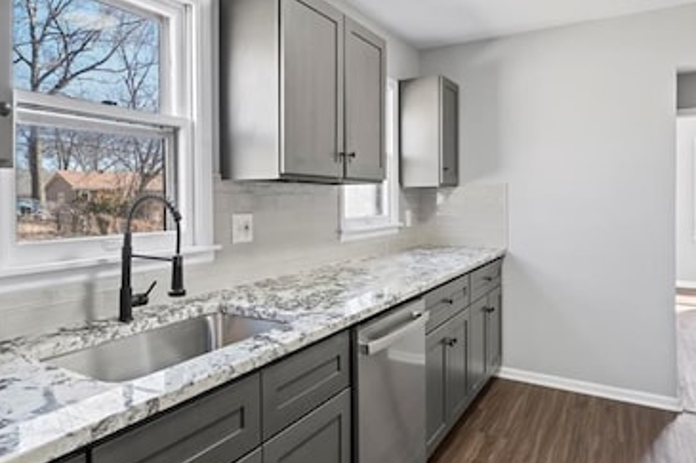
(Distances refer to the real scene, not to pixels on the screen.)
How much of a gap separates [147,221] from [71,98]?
52 cm

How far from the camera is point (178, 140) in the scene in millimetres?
2001

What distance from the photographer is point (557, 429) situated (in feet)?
10.1

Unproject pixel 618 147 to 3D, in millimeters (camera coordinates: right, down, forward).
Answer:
(1766, -556, 3509)

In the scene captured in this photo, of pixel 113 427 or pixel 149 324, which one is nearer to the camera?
pixel 113 427

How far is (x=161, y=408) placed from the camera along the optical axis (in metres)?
1.02

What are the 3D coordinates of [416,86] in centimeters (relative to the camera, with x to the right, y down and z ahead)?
(48, -104, 371)

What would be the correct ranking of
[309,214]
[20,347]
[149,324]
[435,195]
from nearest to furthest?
1. [20,347]
2. [149,324]
3. [309,214]
4. [435,195]

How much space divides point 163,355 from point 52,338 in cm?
37

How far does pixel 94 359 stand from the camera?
1.46m

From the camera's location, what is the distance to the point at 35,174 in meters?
1.53

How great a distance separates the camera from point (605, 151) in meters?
3.55

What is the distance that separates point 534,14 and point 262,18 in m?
2.14

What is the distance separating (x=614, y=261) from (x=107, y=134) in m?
3.21

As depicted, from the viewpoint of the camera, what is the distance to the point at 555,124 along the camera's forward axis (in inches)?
145

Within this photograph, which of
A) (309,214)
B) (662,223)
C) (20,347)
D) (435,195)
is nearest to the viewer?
(20,347)

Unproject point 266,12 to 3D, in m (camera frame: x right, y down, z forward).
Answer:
(-0.34, -0.88, 2.03)

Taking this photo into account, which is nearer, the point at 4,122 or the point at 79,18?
the point at 4,122

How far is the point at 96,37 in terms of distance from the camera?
172 centimetres

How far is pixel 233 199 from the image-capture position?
2.25 metres

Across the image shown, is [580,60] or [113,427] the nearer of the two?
[113,427]

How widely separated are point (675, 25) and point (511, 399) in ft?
8.48

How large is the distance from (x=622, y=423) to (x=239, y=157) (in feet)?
8.97
